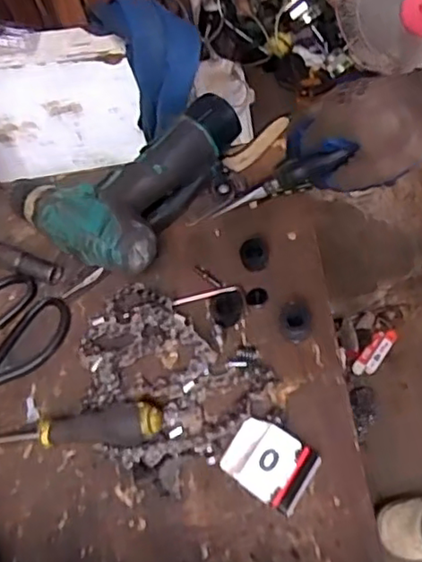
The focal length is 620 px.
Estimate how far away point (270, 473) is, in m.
0.45
